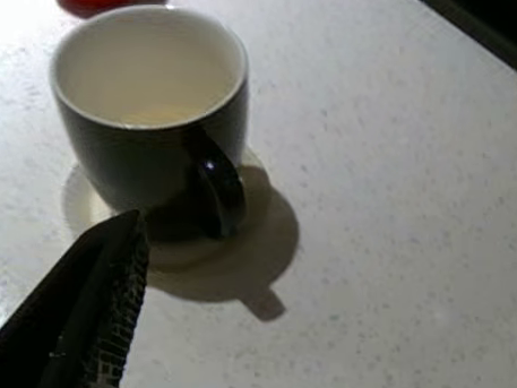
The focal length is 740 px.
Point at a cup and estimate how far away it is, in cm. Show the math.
Pixel: (148, 65)
Edge pixels: (65, 122), (246, 122)
Span in the image = 246 - 65 = 181 px
Physical span ≈ 8.3 cm
Distance = focal length × physical span / span in the image = 740 × 8.3 / 181 = 33.9 cm
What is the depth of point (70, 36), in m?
0.357
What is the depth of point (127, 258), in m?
0.109
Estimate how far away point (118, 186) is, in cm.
35.5
